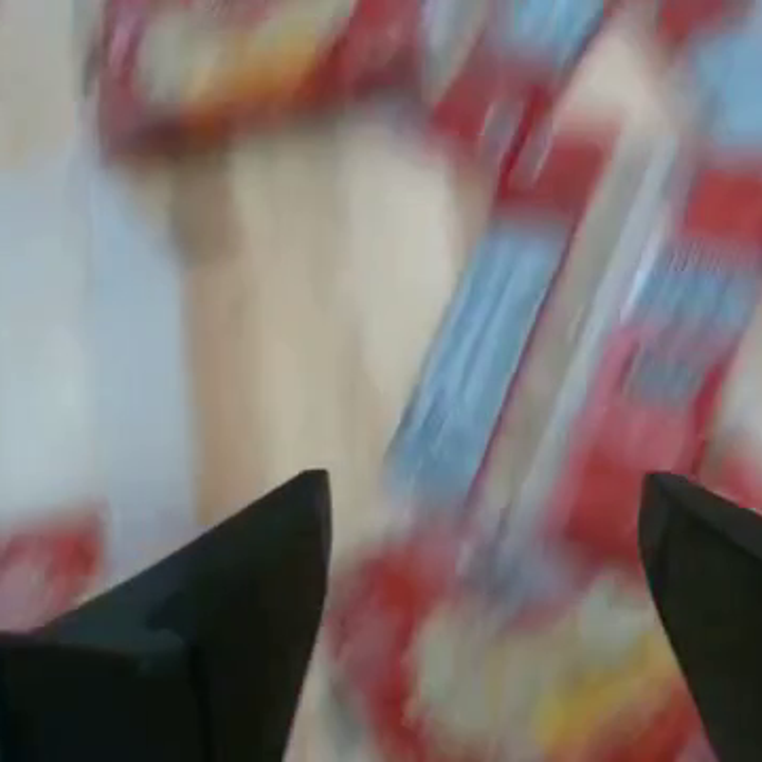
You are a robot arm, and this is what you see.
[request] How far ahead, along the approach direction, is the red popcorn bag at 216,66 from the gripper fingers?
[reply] 0.261 meters
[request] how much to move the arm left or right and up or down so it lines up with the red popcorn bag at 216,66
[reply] 0.108 meters left / 0.083 meters up
